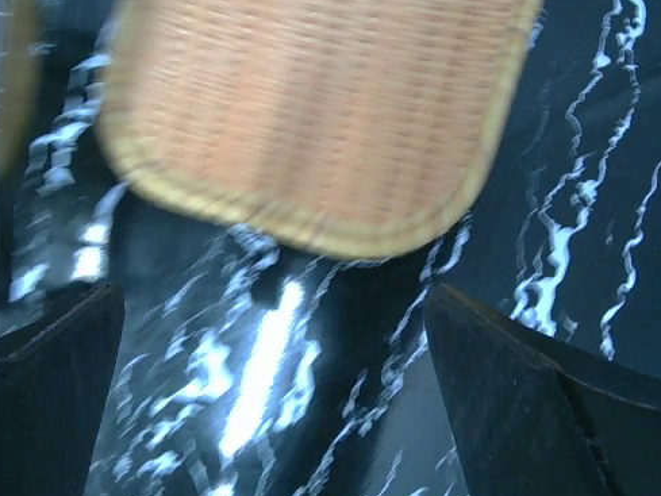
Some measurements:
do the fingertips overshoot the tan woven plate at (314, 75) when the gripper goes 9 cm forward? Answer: No
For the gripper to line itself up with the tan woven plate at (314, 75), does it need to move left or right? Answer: Right
